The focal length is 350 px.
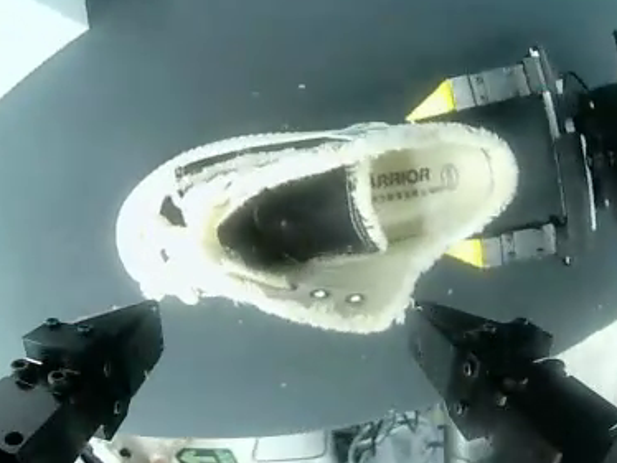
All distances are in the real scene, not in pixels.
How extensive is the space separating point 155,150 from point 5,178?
0.189 metres

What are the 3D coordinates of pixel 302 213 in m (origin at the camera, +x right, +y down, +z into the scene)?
(-0.003, -0.009, 0.172)

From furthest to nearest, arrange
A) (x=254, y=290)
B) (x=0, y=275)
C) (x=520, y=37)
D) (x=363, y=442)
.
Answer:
(x=363, y=442), (x=0, y=275), (x=520, y=37), (x=254, y=290)

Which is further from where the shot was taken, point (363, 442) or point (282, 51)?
point (363, 442)

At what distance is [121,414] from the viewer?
0.263 feet

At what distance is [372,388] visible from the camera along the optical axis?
10.78 inches

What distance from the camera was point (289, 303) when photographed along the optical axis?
159 millimetres

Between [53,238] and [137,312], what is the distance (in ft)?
0.782

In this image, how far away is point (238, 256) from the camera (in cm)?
17.2

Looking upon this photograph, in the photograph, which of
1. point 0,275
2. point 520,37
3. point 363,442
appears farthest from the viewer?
point 363,442

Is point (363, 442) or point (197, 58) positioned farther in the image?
point (363, 442)

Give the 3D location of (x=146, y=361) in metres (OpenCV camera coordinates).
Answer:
(-0.051, 0.044, 0.099)

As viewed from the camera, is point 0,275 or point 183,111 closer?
point 183,111

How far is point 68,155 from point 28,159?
56 millimetres

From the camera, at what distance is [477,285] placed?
25.3 centimetres

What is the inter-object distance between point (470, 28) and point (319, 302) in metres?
0.229

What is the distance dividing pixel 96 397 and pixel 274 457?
37.75 inches

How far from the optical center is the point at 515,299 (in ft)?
0.834

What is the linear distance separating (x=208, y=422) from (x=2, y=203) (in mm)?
303

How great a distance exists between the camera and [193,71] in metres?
0.230

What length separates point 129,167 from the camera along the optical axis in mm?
245

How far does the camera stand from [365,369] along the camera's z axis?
27.0 cm

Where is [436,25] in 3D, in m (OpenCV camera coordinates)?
(0.100, -0.150, 0.217)
